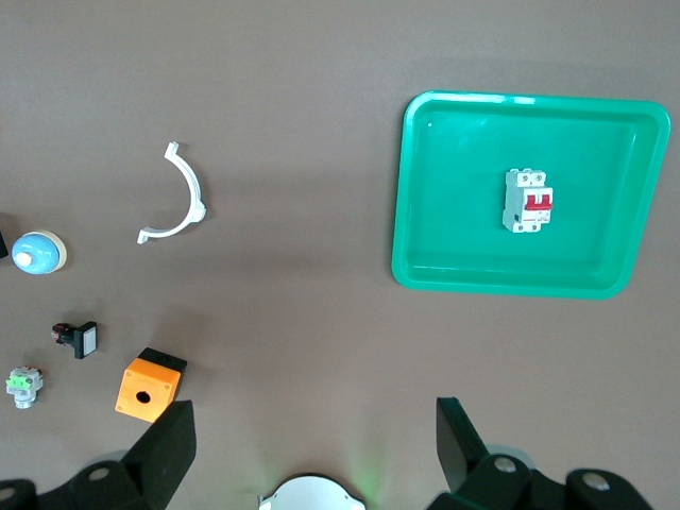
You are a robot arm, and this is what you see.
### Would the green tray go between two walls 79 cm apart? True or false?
True

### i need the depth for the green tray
Approximately 54.1 cm.

